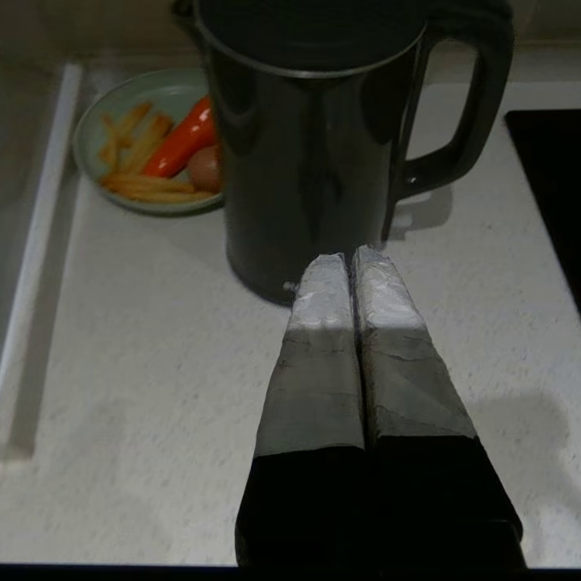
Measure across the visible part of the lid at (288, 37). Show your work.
Physical size: about 10.6 cm
Edge pixels: (206, 37), (419, 37)
Size in the image = 419 - 206 = 213 px
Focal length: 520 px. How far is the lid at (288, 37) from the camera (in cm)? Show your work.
Distance from the camera = focal length * physical size / size in the image = 520 * 10.6 / 213 = 25.9 cm
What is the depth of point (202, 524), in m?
0.38
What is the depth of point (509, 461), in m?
0.41
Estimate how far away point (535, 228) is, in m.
0.52
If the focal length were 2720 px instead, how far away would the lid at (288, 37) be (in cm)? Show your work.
Distance from the camera = focal length * physical size / size in the image = 2720 * 10.6 / 213 = 135.4 cm
